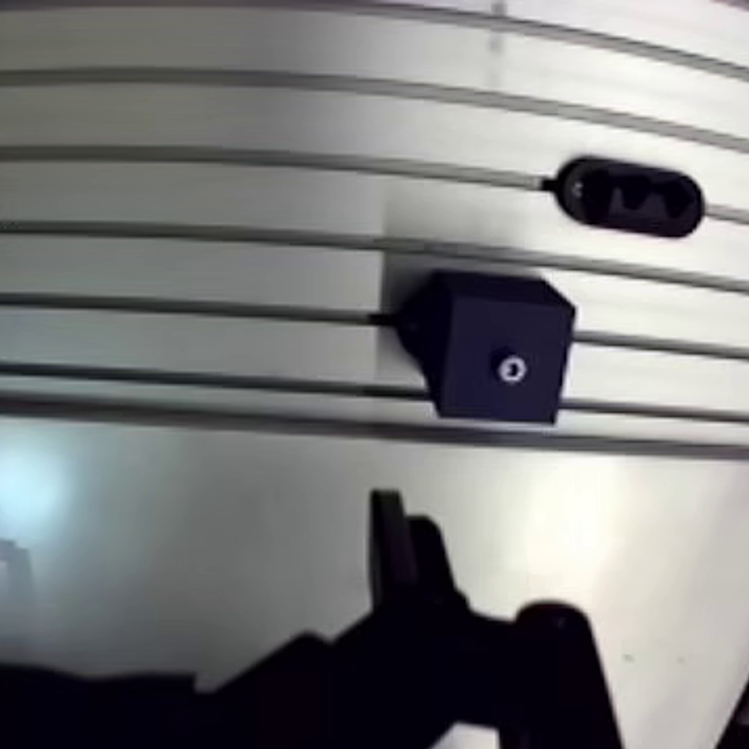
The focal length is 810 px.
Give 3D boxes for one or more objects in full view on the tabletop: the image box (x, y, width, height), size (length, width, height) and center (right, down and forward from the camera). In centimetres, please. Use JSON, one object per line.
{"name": "black box", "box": [397, 271, 178, 153], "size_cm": [9.3, 7.9, 7.3], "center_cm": [6.6, -2.2, 49.3]}
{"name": "black oval plastic part", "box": [543, 157, 162, 80], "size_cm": [10.5, 4.3, 3.9], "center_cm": [16.5, -11.3, 48.8]}

